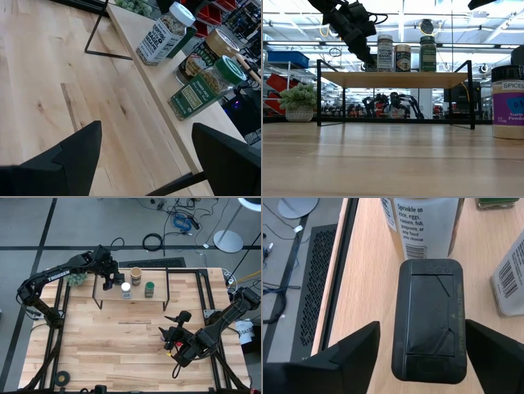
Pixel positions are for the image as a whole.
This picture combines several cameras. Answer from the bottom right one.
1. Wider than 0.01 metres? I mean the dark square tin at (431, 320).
Yes
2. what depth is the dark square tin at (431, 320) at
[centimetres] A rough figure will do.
7 centimetres
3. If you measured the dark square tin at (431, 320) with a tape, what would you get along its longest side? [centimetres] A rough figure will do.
5 centimetres
